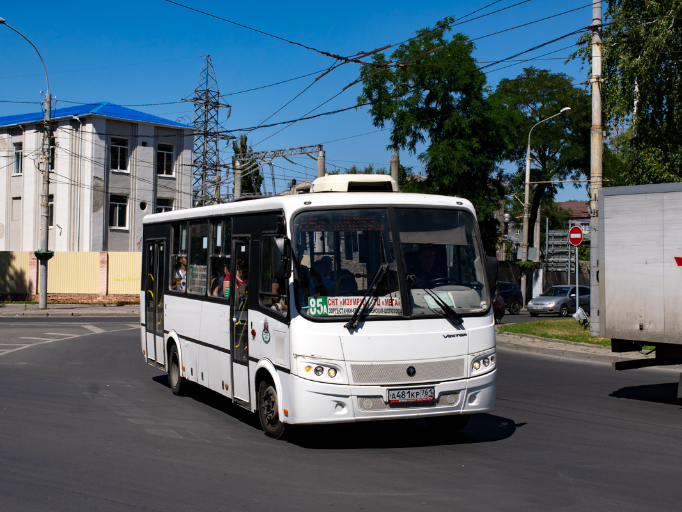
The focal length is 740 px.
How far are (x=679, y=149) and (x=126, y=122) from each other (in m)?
31.9

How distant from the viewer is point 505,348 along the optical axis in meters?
19.6

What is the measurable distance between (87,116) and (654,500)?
42.3 metres

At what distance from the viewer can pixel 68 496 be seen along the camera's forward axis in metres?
5.78

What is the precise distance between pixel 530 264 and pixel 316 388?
39.0 m

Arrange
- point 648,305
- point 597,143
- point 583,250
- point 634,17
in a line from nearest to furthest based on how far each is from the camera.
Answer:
1. point 648,305
2. point 597,143
3. point 634,17
4. point 583,250

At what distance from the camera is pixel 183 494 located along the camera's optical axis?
19.3ft

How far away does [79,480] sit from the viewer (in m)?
6.28

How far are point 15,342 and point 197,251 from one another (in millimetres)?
10656

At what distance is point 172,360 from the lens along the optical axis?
11.7 metres

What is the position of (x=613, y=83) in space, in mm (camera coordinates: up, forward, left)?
(5811, 25060, -9207)

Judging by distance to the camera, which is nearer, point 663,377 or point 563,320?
point 663,377

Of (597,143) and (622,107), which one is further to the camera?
(622,107)

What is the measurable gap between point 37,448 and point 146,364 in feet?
25.4

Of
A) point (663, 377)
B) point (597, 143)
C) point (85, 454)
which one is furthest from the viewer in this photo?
point (597, 143)

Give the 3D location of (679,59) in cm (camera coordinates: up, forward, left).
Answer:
(604, 2283, -1041)

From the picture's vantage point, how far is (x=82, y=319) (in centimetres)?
2889

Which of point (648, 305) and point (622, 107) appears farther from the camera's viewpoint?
point (622, 107)

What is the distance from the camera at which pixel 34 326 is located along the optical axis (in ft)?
80.6

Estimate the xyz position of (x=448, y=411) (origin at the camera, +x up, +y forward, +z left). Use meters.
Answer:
(-1.60, 7.64, -1.11)

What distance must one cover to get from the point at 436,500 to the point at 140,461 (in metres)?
2.93

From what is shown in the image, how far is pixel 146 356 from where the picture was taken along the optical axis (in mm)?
13165

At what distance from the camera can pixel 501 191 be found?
144 feet
